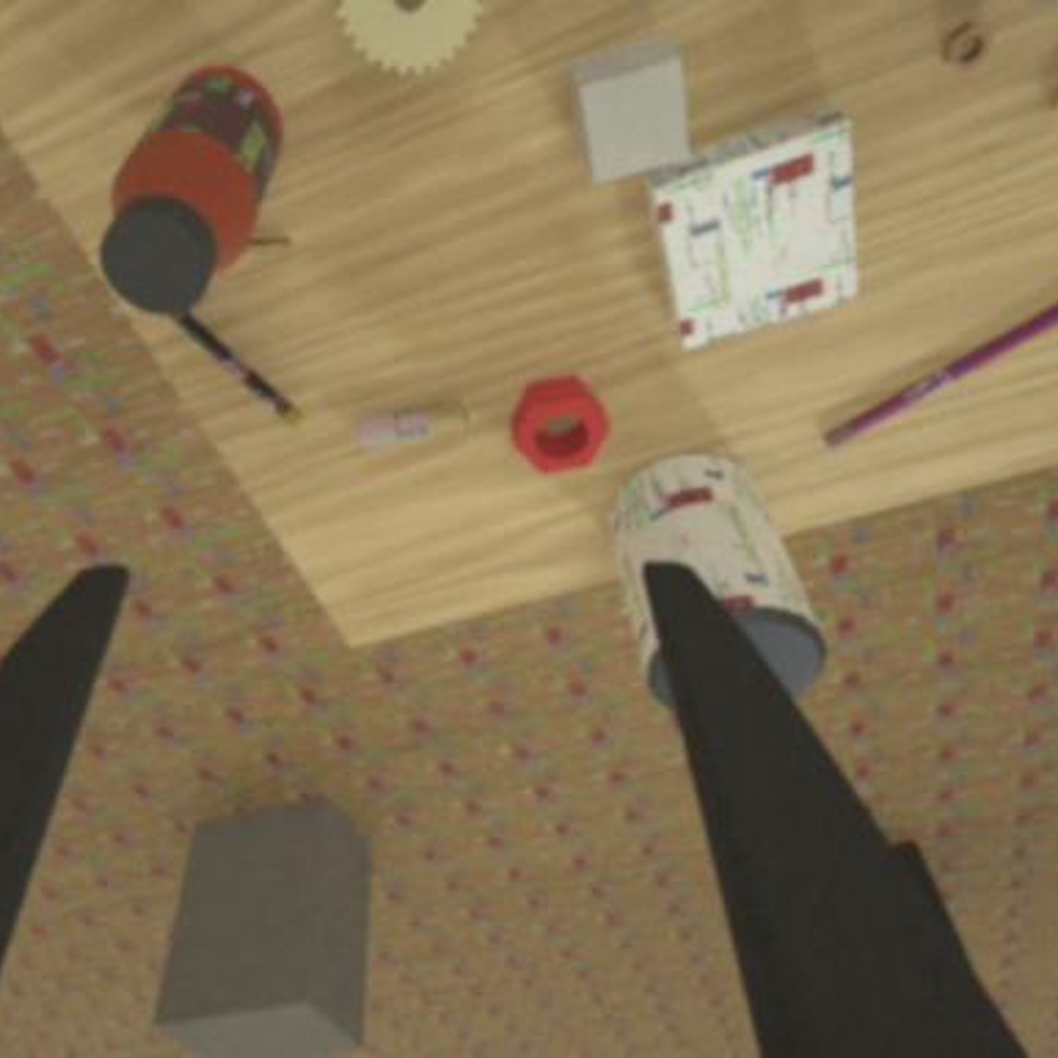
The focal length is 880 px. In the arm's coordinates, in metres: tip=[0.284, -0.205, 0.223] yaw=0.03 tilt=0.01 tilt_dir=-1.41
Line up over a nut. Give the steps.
Nut: at (568, 442)
Where the gripper would land: (406, 102)
Gap right in the picture ≈ 0.074 m
Gap up in the picture ≈ -0.148 m
Picture right, in the arm's axes = (cos(yaw), sin(yaw)) = (cos(0.03), sin(0.03)) = (1.000, 0.030)
Picture up, in the arm's axes = (-sin(yaw), cos(yaw)) = (-0.030, 1.000)
Move = gap right × picture right + gap up × picture up = 0.074 × (1.000, 0.030) + (-0.148) × (-0.030, 1.000) = (0.078, -0.146) m
New position = tip + move = (0.284, -0.205) + (0.078, -0.146) = (0.362, -0.351) m
Distance to move = √(0.078² + (-0.146)²) = 0.166 m
Lined up before moving (within 0.02 m)? 0.166 ≥ 0.02, so no
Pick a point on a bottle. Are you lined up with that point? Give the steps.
Bottle: at (191, 191)
Where the gripper would land: (406, 102)
Gap right in the picture ≈ -0.059 m
Gap up in the picture ≈ 0.005 m (measured in the arm's xy plane; from this camera angle, the point appears below the landing spot)
Picture right, in the arm's axes = (cos(yaw), sin(yaw)) = (cos(0.03), sin(0.03)) = (1.000, 0.030)
Picture up, in the arm's axes = (-sin(yaw), cos(yaw)) = (-0.030, 1.000)
Move = gap right × picture right + gap up × picture up = -0.059 × (1.000, 0.030) + 0.005 × (-0.030, 1.000) = (-0.059, 0.003) m
New position = tip + move = (0.284, -0.205) + (-0.059, 0.003) = (0.225, -0.202) m
Distance to move = √((-0.059)² + 0.003²) = 0.059 m
Lined up (within 0.02 m)? 0.059 ≥ 0.02, so no
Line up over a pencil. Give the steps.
Pencil: at (238, 367)
Where the gripper would land: (406, 102)
Gap right in the picture ≈ -0.077 m
Gap up in the picture ≈ -0.107 m
Picture right, in the arm's axes = (cos(yaw), sin(yaw)) = (cos(0.03), sin(0.03)) = (1.000, 0.030)
Picture up, in the arm's axes = (-sin(yaw), cos(yaw)) = (-0.030, 1.000)
Move = gap right × picture right + gap up × picture up = -0.077 × (1.000, 0.030) + (-0.107) × (-0.030, 1.000) = (-0.074, -0.109) m
New position = tip + move = (0.284, -0.205) + (-0.074, -0.109) = (0.210, -0.314) m
Distance to move = √((-0.074)² + (-0.109)²) = 0.132 m
Lined up before moving (within 0.02 m)? 0.132 ≥ 0.02, so no
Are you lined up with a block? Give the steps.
Block: at (629, 108)
Where the gripper would land: (406, 102)
Gap right in the picture ≈ 0.075 m
Gap up in the picture ≈ 0.007 m
Picture right, in the arm's axes = (cos(yaw), sin(yaw)) = (cos(0.03), sin(0.03)) = (1.000, 0.030)
Picture up, in the arm's axes = (-sin(yaw), cos(yaw)) = (-0.030, 1.000)
Move = gap right × picture right + gap up × picture up = 0.075 × (1.000, 0.030) + 0.007 × (-0.030, 1.000) = (0.075, 0.009) m
New position = tip + move = (0.284, -0.205) + (0.075, 0.009) = (0.359, -0.196) m
Distance to move = √(0.075² + 0.009²) = 0.076 m
Lined up (within 0.02 m)? 0.076 ≥ 0.02, so no
